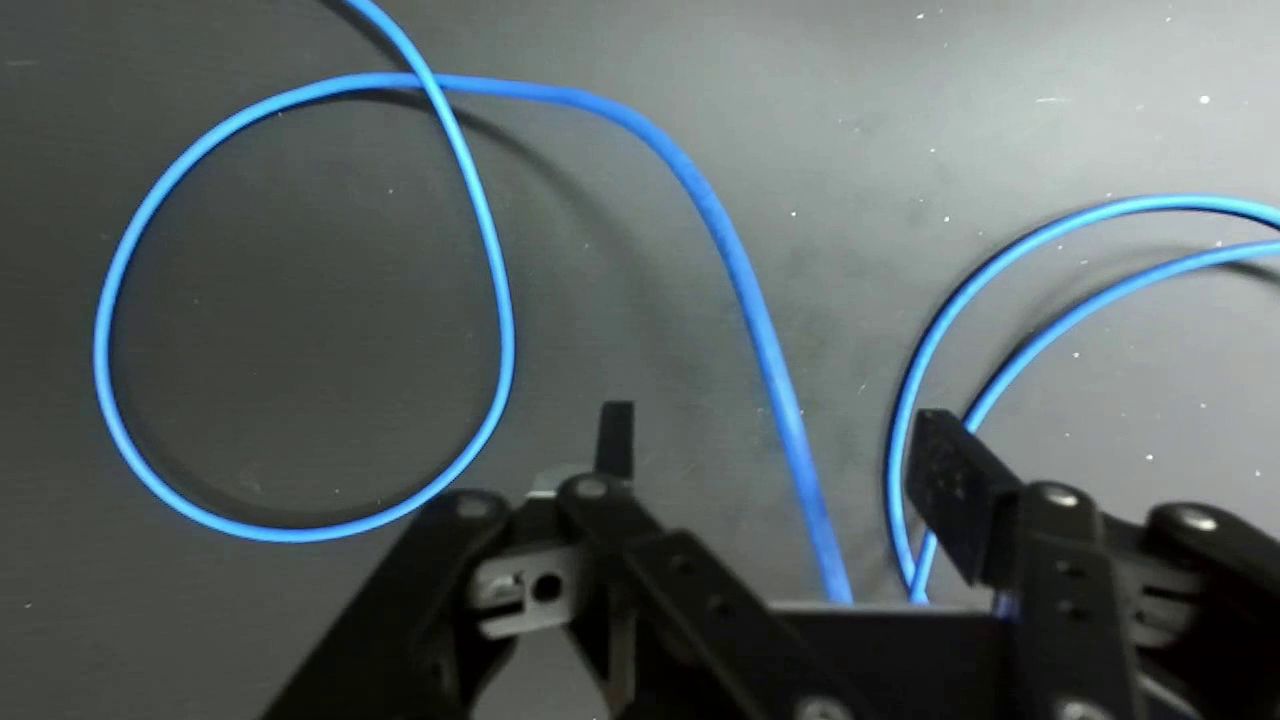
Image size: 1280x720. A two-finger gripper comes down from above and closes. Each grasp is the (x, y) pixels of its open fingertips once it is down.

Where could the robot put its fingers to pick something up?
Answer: [[1139, 313], [1190, 226]]

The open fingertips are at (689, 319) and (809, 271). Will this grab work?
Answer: Yes

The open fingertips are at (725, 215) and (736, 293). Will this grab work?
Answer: No

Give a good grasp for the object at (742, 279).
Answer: [[696, 272], [766, 236]]

